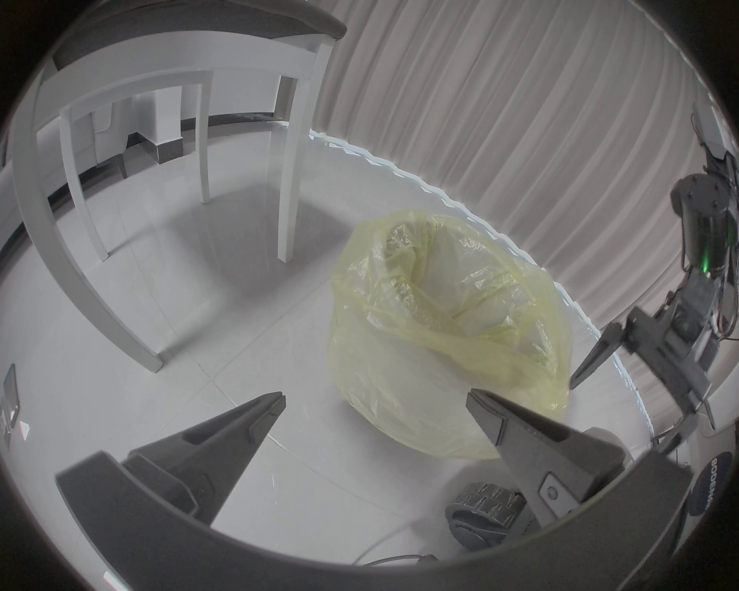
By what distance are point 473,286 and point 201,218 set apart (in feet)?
2.163

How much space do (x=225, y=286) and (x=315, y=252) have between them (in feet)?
0.732

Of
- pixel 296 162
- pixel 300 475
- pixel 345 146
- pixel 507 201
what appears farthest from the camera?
pixel 345 146

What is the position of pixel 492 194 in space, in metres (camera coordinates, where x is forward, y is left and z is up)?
(1.069, -0.782, 0.652)

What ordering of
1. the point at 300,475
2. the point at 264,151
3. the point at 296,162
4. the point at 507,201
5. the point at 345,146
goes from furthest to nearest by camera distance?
the point at 345,146 > the point at 507,201 > the point at 264,151 > the point at 296,162 > the point at 300,475

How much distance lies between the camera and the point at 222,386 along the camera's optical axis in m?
0.241

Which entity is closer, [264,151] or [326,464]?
[326,464]

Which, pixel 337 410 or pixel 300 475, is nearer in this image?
pixel 300 475

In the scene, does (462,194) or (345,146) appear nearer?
(462,194)

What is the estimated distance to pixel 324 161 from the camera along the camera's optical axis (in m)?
0.969

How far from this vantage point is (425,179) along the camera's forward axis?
1.236 m

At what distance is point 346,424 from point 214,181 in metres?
0.860

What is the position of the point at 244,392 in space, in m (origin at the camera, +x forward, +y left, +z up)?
(0.250, 0.188, -0.144)

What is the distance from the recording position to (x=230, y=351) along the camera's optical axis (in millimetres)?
277

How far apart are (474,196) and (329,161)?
937 millimetres

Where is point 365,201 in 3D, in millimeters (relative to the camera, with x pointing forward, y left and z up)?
(771, 19, 392)

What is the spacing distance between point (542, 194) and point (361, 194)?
1103mm

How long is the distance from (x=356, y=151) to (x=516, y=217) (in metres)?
1.237

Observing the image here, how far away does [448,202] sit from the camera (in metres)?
1.214

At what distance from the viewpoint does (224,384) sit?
0.244m

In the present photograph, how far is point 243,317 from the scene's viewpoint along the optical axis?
32.0 centimetres

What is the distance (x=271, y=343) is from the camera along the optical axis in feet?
1.023

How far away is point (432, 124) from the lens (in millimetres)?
997
